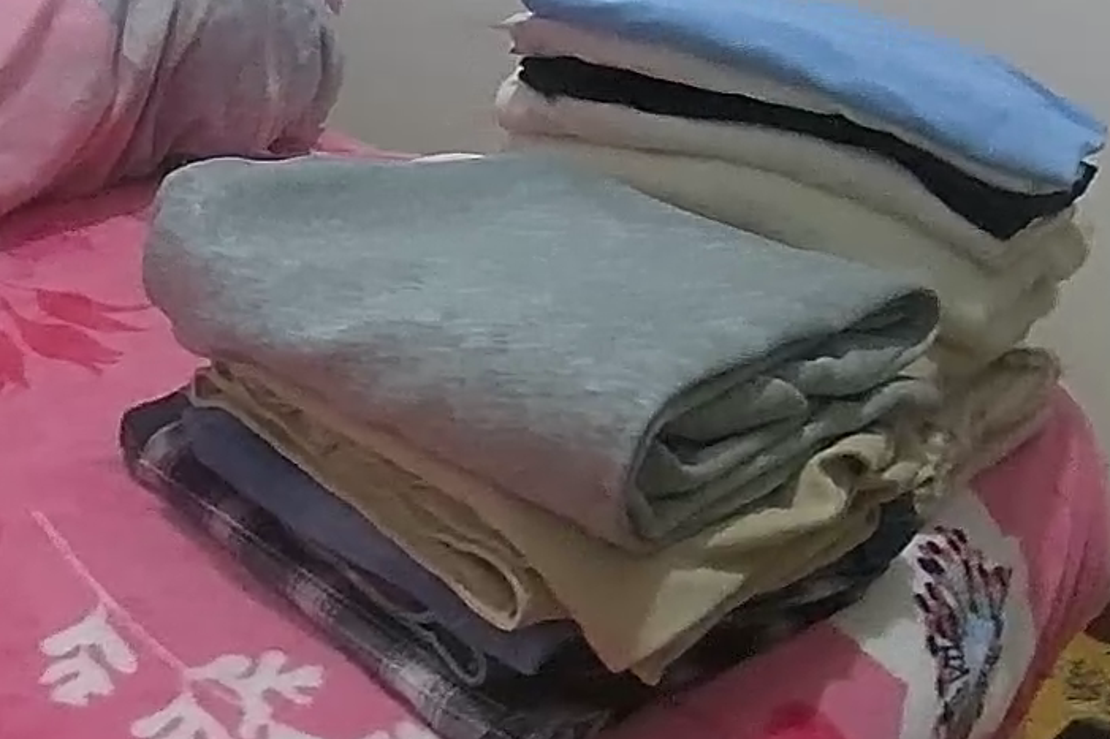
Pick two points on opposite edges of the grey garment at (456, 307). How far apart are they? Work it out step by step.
Actual size ~ 25.3 cm
Endpoints: (155, 205), (835, 437)
Apparent size = sqrt((835 - 155)**2 + (437 - 205)**2) = 718 px
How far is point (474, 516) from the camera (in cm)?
34.6
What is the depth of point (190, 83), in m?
0.787
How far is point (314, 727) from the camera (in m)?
0.370
